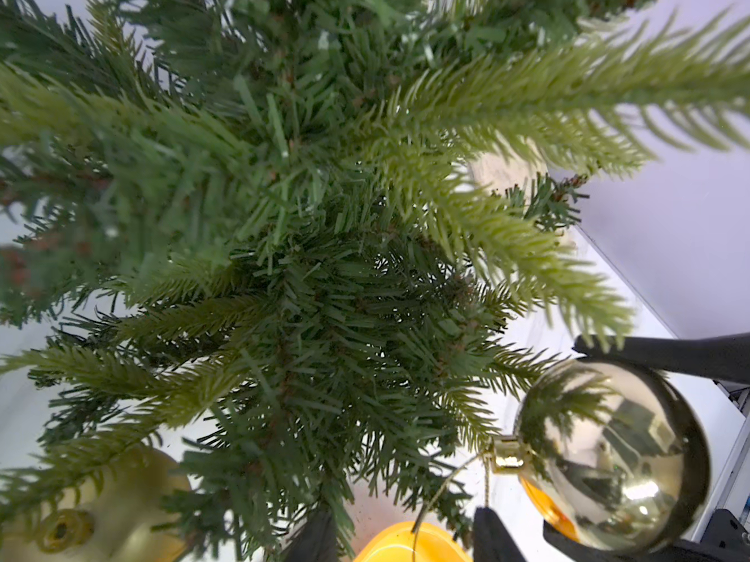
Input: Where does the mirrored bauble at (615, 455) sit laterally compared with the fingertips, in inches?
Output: right by 2.3 in
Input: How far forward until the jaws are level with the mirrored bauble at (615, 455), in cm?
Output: 1.8 cm
